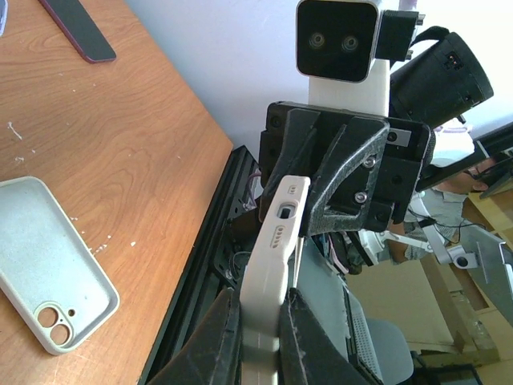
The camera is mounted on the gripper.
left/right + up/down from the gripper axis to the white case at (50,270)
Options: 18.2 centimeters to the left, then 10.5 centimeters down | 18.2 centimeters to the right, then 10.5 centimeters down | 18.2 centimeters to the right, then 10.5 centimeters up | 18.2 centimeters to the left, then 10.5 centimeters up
18.2 centimeters to the left, then 10.5 centimeters down
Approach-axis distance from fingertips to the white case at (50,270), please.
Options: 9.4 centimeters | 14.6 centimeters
14.6 centimeters
